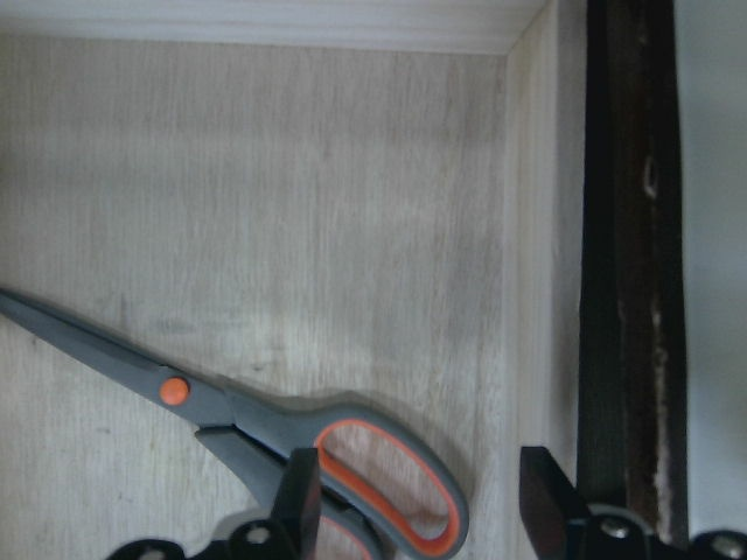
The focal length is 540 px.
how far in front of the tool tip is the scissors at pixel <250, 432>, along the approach about 40 mm
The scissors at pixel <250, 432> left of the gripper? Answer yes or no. yes
